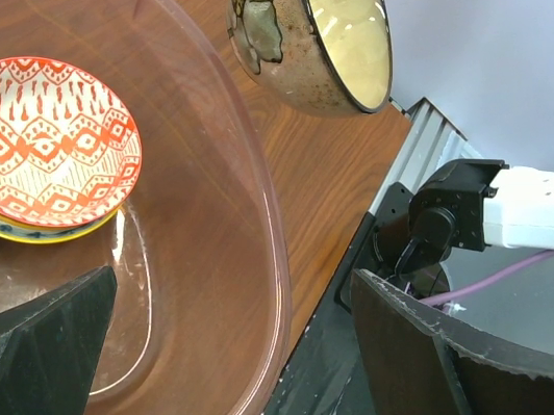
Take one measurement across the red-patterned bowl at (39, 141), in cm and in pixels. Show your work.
True size ≈ 12.5 cm
Edge pixels: (42, 57), (42, 242)
Size in pixels = 242 - 57 = 185 px
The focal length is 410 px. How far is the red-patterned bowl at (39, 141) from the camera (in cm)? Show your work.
Distance = focal length · true size / size in pixels = 410 · 12.5 / 185 = 27.7 cm
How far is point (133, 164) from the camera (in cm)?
29.3
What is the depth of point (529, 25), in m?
0.516
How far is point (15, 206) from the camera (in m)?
0.268
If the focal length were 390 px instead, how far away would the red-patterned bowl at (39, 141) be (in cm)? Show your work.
Distance = focal length · true size / size in pixels = 390 · 12.5 / 185 = 26.4 cm
